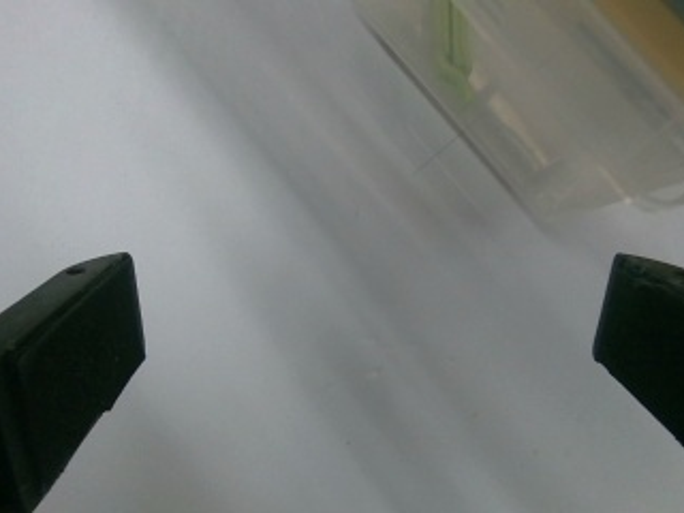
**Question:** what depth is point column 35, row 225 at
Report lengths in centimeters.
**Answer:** 18

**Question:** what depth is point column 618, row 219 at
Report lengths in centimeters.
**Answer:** 19

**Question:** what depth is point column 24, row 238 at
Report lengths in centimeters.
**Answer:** 18

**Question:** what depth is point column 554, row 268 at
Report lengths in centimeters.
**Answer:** 19

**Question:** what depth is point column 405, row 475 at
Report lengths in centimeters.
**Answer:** 18

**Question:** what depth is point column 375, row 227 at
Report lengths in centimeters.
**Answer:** 19

